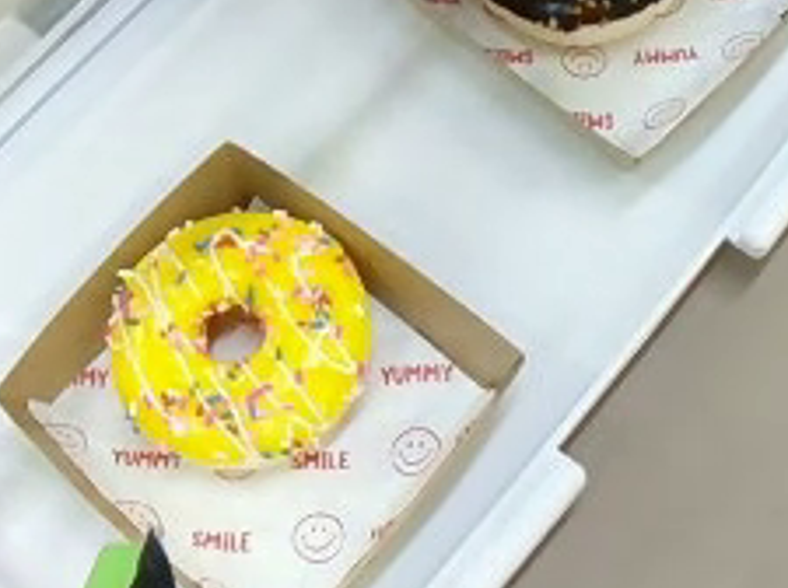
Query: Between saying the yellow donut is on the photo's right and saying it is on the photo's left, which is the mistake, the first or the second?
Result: the first
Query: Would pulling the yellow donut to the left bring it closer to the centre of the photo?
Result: no
